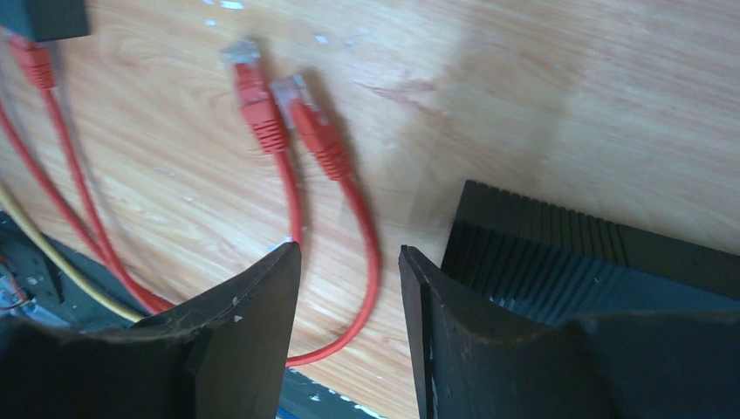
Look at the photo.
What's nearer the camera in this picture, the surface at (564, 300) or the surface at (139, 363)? The surface at (139, 363).
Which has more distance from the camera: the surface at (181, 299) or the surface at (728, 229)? The surface at (181, 299).
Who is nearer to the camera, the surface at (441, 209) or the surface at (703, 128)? The surface at (703, 128).
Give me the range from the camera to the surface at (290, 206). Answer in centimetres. About 17 cm.
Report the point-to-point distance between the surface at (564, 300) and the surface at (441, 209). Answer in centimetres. About 5 cm.
